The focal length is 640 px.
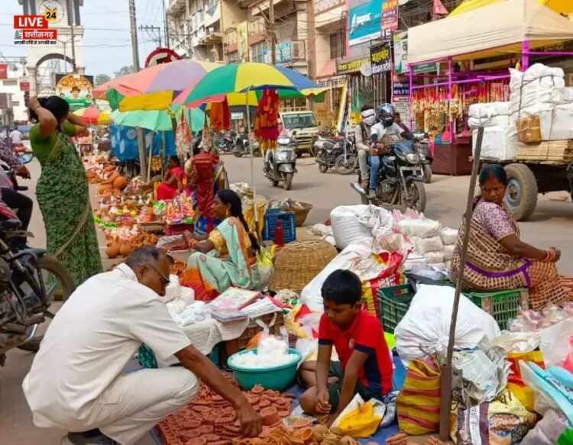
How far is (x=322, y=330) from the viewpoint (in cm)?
364

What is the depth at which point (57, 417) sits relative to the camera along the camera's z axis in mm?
2830

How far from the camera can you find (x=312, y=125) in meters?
24.4

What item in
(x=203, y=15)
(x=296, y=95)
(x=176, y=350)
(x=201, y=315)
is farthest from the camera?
(x=203, y=15)

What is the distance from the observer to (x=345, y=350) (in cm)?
356

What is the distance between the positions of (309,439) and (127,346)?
1.04 m

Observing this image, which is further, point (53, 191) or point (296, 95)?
point (296, 95)

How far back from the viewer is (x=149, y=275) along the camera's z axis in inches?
116

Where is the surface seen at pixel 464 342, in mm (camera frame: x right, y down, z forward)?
(1091, 734, 3924)

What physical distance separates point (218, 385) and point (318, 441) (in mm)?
638

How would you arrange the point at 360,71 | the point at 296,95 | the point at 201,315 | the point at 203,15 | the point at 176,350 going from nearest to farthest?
1. the point at 176,350
2. the point at 201,315
3. the point at 296,95
4. the point at 360,71
5. the point at 203,15

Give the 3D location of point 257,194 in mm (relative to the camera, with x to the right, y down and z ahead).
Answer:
(-653, -644, 14625)

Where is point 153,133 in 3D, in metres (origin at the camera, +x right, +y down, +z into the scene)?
(-2.89, -1.94, 13.92)

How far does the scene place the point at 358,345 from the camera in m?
3.39

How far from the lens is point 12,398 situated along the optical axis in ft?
13.9

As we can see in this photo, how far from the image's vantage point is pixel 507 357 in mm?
3645

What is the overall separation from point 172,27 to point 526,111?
6184cm

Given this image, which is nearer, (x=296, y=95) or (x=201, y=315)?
(x=201, y=315)

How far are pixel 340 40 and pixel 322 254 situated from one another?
2560 centimetres

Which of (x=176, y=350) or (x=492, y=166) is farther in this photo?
(x=492, y=166)

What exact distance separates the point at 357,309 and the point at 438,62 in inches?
548

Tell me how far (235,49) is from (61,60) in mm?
21077

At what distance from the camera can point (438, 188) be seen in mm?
13430
